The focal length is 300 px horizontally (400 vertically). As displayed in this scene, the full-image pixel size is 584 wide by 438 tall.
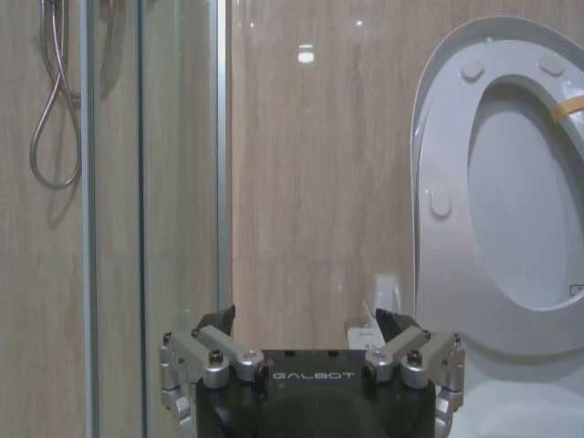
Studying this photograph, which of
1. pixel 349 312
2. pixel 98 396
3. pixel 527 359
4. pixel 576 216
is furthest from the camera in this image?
pixel 349 312

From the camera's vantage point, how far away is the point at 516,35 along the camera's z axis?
0.562m

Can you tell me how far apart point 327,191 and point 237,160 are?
25.1 centimetres

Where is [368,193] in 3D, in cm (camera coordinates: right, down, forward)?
(19.9, -5.6, 78.5)

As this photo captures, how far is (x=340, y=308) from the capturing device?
77.0 cm

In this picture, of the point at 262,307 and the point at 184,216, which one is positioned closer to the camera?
the point at 184,216

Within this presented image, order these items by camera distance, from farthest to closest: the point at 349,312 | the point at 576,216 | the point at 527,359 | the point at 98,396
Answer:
the point at 349,312 → the point at 576,216 → the point at 527,359 → the point at 98,396

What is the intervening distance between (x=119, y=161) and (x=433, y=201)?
814mm

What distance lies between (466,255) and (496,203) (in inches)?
5.81

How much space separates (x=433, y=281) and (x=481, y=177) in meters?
0.203

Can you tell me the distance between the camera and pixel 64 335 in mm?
853

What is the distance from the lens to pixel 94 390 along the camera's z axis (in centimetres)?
36.2

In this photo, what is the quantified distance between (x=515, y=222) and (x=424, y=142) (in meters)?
0.197

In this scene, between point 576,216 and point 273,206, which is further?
point 273,206

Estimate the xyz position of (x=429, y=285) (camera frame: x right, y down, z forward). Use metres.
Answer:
(0.202, 0.071, 0.436)

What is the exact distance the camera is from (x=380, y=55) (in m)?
0.795

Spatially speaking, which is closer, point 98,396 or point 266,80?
point 98,396

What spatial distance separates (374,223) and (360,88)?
0.274 m

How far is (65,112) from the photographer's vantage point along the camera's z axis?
848 mm

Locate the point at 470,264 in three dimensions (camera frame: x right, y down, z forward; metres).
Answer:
(0.264, 0.048, 0.436)

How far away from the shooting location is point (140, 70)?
42.4 cm

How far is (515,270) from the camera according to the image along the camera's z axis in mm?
505

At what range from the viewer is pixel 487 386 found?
42.6cm
